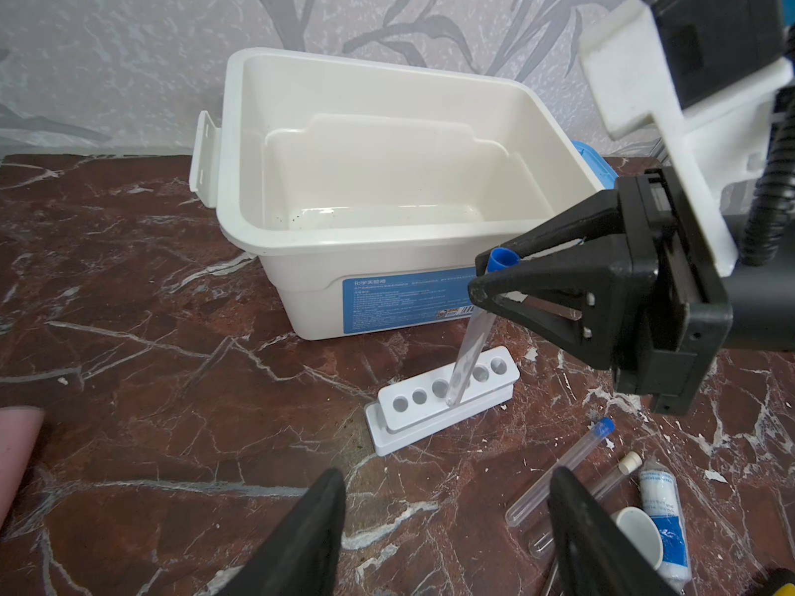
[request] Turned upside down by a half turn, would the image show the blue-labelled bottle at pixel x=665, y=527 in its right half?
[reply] no
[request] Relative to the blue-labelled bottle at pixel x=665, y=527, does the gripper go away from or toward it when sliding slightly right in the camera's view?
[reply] toward
